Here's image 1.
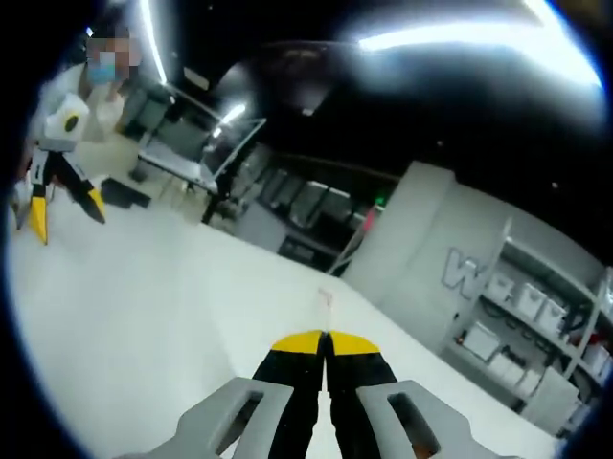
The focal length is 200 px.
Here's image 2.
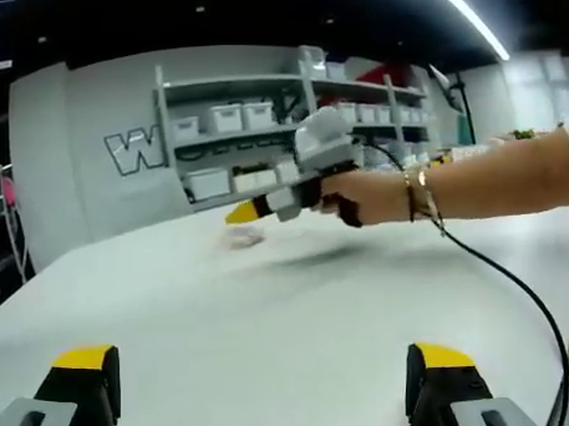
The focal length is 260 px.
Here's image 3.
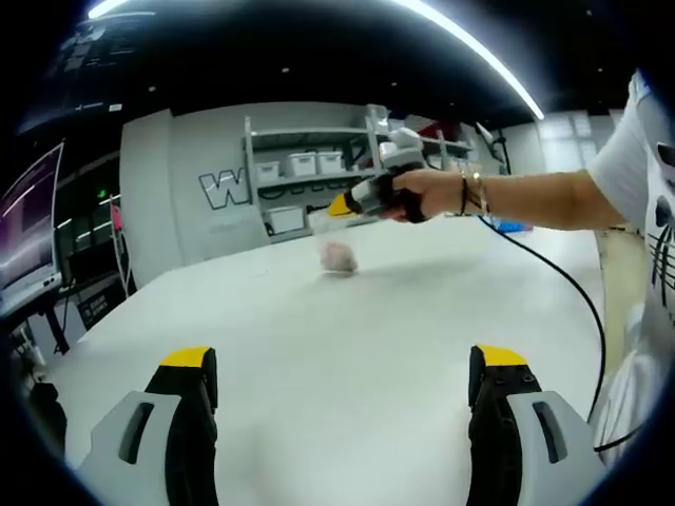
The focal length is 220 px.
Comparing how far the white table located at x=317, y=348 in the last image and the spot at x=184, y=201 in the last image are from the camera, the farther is the spot at x=184, y=201 in the last image.
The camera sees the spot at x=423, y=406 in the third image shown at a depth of 12.5 centimetres.
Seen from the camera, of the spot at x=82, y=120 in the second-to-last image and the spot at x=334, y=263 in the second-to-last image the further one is the spot at x=82, y=120 in the second-to-last image.
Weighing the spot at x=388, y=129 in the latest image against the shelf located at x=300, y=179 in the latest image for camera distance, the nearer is the shelf located at x=300, y=179 in the latest image.
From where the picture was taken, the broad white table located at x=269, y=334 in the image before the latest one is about 22.0 centimetres away.
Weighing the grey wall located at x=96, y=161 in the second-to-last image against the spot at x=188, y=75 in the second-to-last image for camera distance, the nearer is the grey wall located at x=96, y=161 in the second-to-last image.
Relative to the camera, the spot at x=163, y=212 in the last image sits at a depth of 220.3 centimetres.
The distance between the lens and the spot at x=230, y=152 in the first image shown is 54.9 centimetres.
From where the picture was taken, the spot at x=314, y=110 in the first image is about 49.1 centimetres away.
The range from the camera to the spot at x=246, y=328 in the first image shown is 30.3 centimetres.
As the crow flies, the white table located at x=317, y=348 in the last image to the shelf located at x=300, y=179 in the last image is 212.8 centimetres.
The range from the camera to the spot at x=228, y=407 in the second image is 13.5 centimetres.
